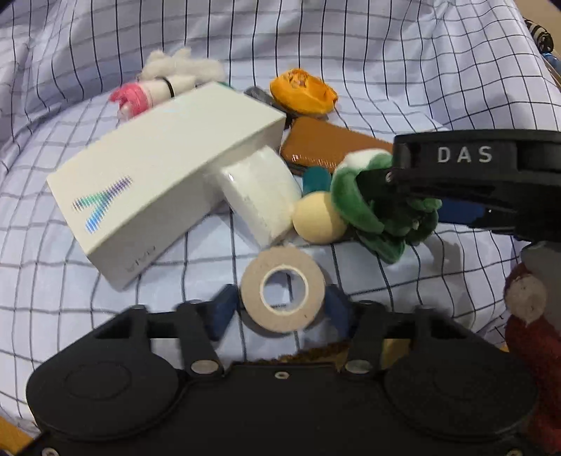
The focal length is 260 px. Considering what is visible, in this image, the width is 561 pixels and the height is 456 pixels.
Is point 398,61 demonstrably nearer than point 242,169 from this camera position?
No

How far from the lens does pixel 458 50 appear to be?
0.257 metres

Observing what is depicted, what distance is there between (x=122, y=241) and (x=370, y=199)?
0.141 meters

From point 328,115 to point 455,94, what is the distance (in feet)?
0.630

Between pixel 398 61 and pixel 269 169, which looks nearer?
pixel 269 169

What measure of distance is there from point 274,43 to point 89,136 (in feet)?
0.894

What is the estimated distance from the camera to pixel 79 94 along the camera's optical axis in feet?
0.831

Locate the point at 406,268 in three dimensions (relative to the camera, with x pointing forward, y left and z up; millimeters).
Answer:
(177, -91, -29)

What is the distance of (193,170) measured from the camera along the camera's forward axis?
0.146 meters

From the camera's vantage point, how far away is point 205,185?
0.535 ft

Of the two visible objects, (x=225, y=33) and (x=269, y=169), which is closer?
(x=269, y=169)

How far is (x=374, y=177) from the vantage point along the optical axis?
133mm

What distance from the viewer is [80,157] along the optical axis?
0.138m

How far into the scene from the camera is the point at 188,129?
0.544 ft

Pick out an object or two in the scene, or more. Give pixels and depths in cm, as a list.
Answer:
- cream ball (317,218): 16.6 cm
- tape roll (283,288): 15.9 cm

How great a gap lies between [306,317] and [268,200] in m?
0.076

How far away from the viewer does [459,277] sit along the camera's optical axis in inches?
7.53

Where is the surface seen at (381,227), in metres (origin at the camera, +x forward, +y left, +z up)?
(0.144, -0.056, 0.001)
